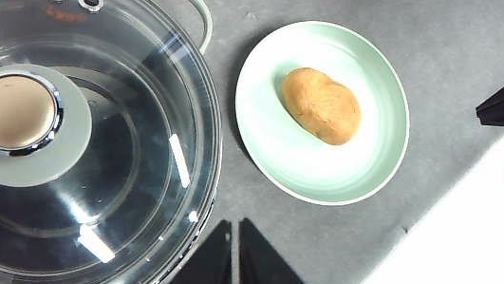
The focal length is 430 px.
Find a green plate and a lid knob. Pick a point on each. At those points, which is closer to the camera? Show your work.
Green plate: pixel (320, 173), depth ~ 47.3 cm
Lid knob: pixel (14, 108), depth ~ 22.2 cm
Depths: 22.2 < 47.3
Closer to the camera: lid knob
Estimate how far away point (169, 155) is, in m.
0.39
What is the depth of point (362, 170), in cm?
48.7
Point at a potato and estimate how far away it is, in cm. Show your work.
Position in the image: (322, 104)
Edge pixels: (285, 80), (356, 129)
Size in pixels = sqrt((356 - 285)**2 + (129 - 80)**2) = 86 px
Real size ~ 9.2 cm
Distance from the camera = focal length * real size / size in pixels = 430 * 9.2 / 86 = 46.0 cm
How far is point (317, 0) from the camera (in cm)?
52.6
